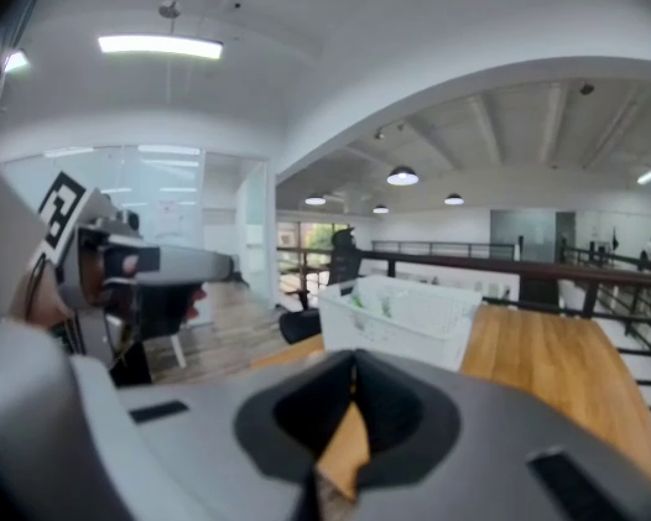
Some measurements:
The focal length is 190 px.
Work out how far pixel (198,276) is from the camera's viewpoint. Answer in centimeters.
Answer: The depth of pixel (198,276) is 13.7 cm.
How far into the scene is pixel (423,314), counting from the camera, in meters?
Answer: Pixel (423,314) lies at roughly 0.472 m from the camera.
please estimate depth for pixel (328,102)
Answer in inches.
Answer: Pixel (328,102) appears at a camera distance of 69.5 in.
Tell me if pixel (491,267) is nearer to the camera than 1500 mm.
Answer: yes
